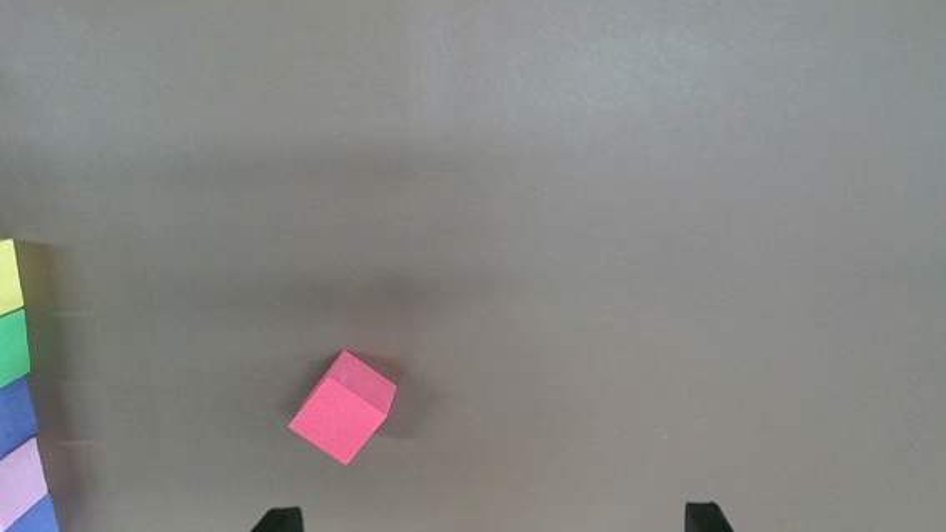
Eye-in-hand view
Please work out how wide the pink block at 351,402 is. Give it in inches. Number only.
2.4
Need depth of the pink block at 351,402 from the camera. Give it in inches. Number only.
21.2
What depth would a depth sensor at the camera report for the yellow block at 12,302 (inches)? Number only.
21.7
